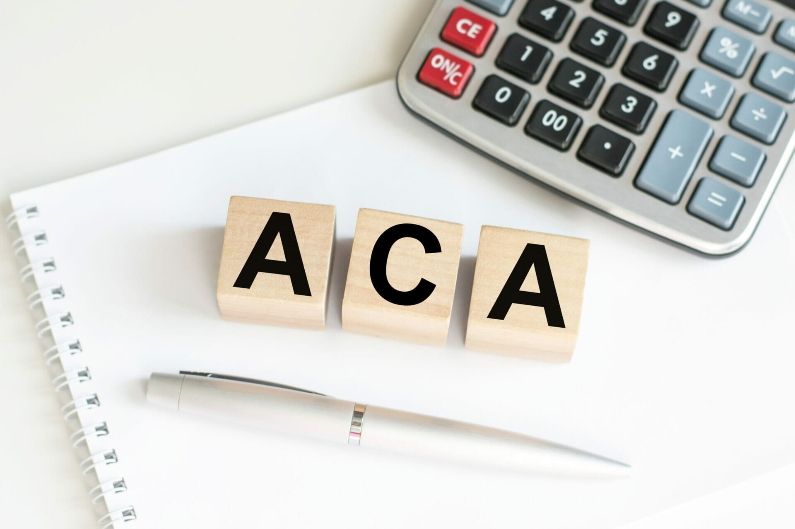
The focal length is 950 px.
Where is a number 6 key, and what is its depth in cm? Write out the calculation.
Location: (650, 66)
Edges: (628, 58), (673, 76)
Apparent span = sqrt((673 - 628)^2 + (76 - 58)^2) = 48 px
Actual span: about 1.4 cm
Depth = focal length * actual span / apparent span = 950 * 1.4 / 48 = 27.7 cm
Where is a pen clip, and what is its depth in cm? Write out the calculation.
Location: (249, 382)
Edges: (181, 370), (326, 394)
Apparent span = sqrt((326 - 181)^2 + (394 - 370)^2) = 147 px
Actual span: about 3.9 cm
Depth = focal length * actual span / apparent span = 950 * 3.9 / 147 = 25.2 cm
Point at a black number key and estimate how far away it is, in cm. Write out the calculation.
Location: (628, 108)
Edges: (605, 99), (650, 118)
Apparent span = sqrt((650 - 605)^2 + (118 - 99)^2) = 49 px
Actual span: about 1.4 cm
Depth = focal length * actual span / apparent span = 950 * 1.4 / 49 = 27.1 cm
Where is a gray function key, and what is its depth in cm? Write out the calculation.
Location: (674, 157)
Edges: (654, 195), (694, 118)
Apparent span = sqrt((694 - 654)^2 + (195 - 118)^2) = 87 px
Actual span: about 2.4 cm
Depth = focal length * actual span / apparent span = 950 * 2.4 / 87 = 26.2 cm
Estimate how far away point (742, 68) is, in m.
0.276
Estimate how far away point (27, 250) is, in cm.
26.9
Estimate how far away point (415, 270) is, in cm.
25.2
